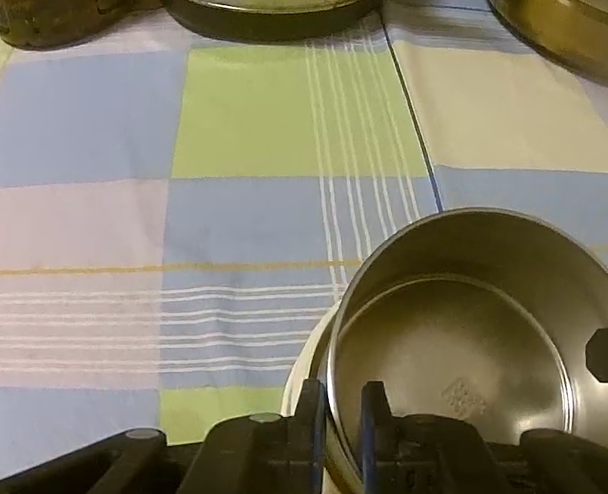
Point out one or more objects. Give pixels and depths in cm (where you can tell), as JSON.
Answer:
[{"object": "cream bowl", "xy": [297, 385]}, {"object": "steel bowl", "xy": [483, 374], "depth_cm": 20.3}]

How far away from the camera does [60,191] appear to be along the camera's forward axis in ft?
1.178

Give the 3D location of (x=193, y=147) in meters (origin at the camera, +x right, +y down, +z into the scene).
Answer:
(-0.077, -0.069, 0.387)

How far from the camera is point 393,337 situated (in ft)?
0.662

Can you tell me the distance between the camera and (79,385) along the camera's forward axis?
11.12 inches

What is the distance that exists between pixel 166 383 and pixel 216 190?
5.28 inches

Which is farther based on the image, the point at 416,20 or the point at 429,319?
the point at 416,20

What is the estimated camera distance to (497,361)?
0.671ft

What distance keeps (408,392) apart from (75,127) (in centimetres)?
32.0

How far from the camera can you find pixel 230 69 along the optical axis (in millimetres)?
439

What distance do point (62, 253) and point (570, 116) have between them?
0.394 metres

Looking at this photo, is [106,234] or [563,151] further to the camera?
[563,151]

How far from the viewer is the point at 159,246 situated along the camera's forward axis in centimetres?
33.7

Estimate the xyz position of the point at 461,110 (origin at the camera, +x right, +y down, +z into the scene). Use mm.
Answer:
(120, -106, 419)

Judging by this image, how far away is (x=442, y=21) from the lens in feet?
1.608

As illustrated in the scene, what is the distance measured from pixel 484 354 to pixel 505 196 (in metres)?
0.193

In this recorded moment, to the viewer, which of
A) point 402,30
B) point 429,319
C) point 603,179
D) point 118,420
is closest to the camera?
point 429,319

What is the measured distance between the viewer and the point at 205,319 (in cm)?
30.9
